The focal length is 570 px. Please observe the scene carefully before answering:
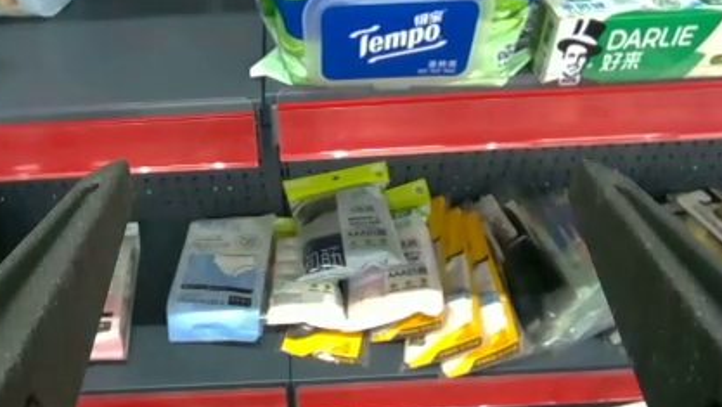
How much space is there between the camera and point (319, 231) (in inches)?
29.82

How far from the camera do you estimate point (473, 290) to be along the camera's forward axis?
2.367 feet

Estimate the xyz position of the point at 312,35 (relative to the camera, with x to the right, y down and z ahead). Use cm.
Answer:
(-3.1, -10.4, 35.5)

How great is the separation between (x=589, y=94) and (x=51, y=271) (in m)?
0.391

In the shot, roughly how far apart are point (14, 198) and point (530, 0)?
76.6 centimetres

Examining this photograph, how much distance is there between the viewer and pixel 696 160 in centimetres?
85.8

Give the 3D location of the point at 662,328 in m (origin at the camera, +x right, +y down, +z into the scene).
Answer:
(0.049, 0.021, 0.100)

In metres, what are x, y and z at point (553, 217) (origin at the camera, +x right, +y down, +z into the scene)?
(0.256, 0.019, 0.807)

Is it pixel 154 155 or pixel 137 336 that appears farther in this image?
pixel 137 336

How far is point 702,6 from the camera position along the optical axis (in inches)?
15.54

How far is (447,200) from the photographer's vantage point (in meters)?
0.866

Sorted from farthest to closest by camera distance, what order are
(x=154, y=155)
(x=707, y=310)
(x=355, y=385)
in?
(x=355, y=385), (x=154, y=155), (x=707, y=310)

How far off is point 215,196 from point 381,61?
533 mm

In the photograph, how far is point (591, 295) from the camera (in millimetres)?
711

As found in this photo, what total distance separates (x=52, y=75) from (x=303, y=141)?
0.201m

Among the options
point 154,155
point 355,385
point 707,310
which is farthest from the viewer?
point 355,385

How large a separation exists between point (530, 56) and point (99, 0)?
1.243ft

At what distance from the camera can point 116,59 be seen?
43.4 cm

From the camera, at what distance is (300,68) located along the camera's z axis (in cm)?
38.4

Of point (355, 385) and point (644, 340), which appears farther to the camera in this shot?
point (355, 385)

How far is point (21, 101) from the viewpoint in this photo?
1.274 feet

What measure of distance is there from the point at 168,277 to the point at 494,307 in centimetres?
43.1

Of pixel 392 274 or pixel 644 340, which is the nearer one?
pixel 644 340
